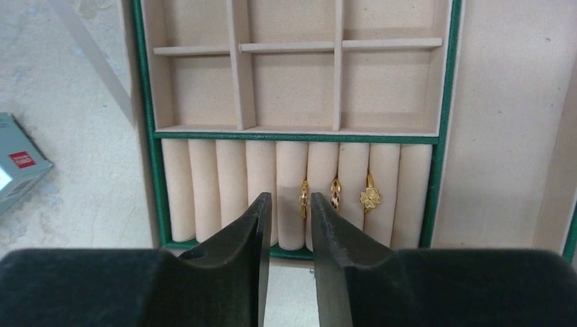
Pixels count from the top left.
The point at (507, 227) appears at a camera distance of 160 millimetres.
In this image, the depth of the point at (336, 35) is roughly 133 millimetres.
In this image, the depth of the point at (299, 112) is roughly 159 millimetres.
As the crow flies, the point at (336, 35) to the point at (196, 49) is 69 millimetres.
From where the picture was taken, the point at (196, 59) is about 160 millimetres away.
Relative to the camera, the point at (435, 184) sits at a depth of 143 millimetres.
